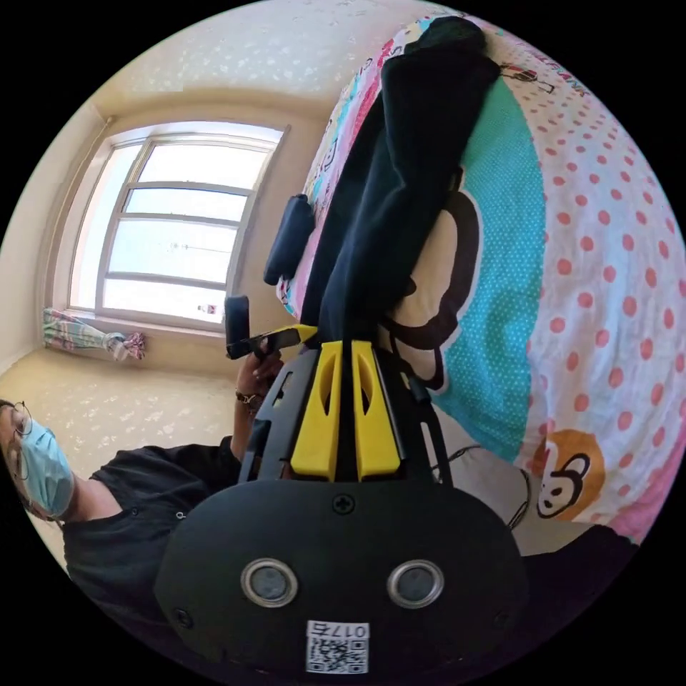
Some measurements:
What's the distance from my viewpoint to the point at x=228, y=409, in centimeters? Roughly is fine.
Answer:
110 cm.
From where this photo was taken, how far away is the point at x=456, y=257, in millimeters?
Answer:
The camera is 118 mm from the point at x=456, y=257.
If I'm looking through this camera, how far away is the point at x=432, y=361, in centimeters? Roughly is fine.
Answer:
The camera is 14 cm from the point at x=432, y=361.
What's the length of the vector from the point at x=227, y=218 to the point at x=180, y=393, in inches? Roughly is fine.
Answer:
55 in
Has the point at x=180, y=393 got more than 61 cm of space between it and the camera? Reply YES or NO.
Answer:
YES
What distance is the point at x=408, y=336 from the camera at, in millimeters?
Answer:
The camera is 164 mm from the point at x=408, y=336.
